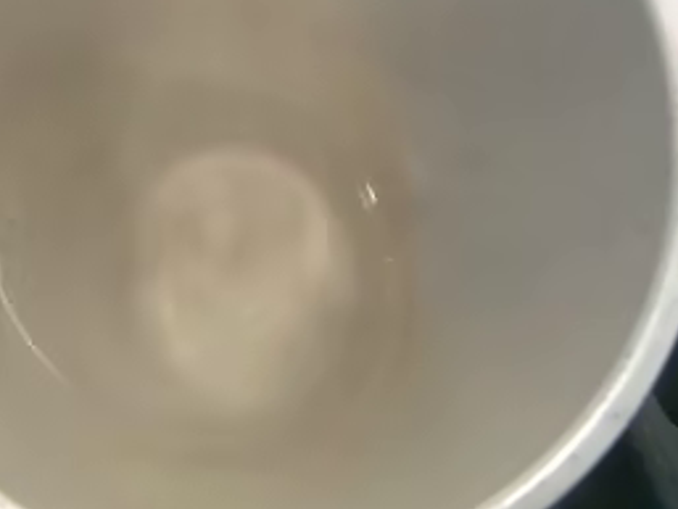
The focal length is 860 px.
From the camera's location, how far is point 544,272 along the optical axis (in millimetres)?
95

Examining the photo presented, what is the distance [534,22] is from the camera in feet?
0.302

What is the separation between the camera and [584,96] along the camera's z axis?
3.53 inches

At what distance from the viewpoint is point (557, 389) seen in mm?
81

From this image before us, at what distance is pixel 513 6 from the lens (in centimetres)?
9.4

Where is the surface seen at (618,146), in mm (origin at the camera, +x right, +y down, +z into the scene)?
(25, -10, 86)

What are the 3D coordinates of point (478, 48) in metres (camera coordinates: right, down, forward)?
(0.015, -0.023, 0.101)

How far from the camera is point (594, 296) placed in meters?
0.085

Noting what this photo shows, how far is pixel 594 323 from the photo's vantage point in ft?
0.273

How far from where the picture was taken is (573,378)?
0.081m
